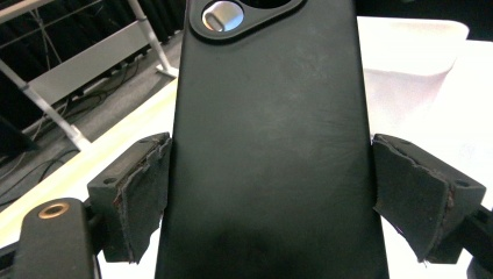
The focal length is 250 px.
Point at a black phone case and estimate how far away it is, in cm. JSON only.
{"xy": [271, 217], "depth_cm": 8.0}
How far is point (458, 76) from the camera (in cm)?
32.6
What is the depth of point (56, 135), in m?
1.64
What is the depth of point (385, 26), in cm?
28.2
